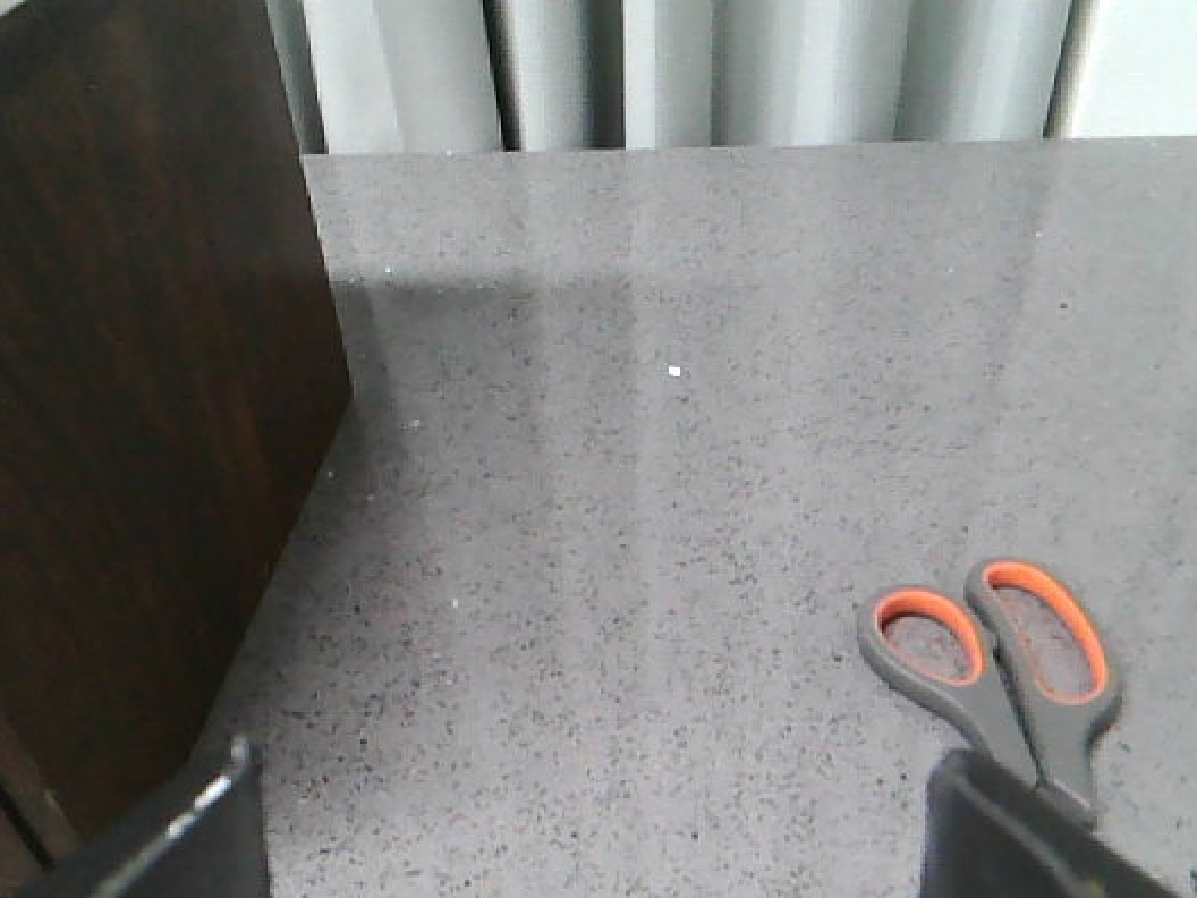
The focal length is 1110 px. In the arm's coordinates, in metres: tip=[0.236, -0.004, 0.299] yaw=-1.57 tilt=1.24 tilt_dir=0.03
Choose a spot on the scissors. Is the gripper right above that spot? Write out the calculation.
Scissors: at (1037, 731)
Going straight down, the gripper lands: below the picture
Gap right in the picture ≈ 0.113 m
Gap up in the picture ≈ 0.146 m
Picture right, in the arm's axes = (cos(yaw), sin(yaw)) = (cos(-1.57), sin(-1.57)) = (0.001, -1.000)
Picture up, in the arm's axes = (-sin(yaw), cos(yaw)) = (1.000, 0.001)
Move = gap right × picture right + gap up × picture up = 0.113 × (0.001, -1.000) + 0.146 × (1.000, 0.001) = (0.146, -0.113) m
Target = tip + move = (0.236, -0.004) + (0.146, -0.113) = (0.382, -0.117) m
Distance to move = √(0.146² + (-0.113)²) = 0.185 m
Lined up (within 0.02 m)? 0.185 ≥ 0.02, so no
